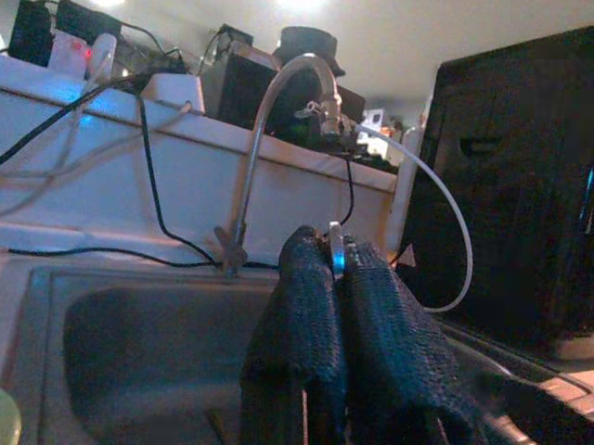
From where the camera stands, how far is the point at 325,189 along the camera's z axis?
2.350 feet

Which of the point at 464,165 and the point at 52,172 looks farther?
the point at 464,165

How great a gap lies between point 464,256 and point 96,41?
61.5cm

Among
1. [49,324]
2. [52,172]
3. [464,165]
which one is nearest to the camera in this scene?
[49,324]

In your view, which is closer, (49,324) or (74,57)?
(49,324)

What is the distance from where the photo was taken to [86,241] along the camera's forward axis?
0.512 meters

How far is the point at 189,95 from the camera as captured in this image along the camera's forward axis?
52.7cm

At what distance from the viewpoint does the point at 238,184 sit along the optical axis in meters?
0.610

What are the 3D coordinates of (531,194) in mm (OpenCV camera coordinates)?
(330, -44, 521)

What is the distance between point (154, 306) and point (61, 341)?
16.6 centimetres

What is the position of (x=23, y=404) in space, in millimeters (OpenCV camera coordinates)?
(-163, 107, 223)

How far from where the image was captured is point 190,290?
500mm

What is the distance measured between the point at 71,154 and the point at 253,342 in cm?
52.2

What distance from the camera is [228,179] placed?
603mm

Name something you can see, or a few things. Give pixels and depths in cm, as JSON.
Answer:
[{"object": "curved faucet", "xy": [270, 95], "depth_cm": 55.7}]

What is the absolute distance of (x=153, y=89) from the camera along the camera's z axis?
513 mm

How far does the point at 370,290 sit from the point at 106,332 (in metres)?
0.442

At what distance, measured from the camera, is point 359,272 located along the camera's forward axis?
76 millimetres
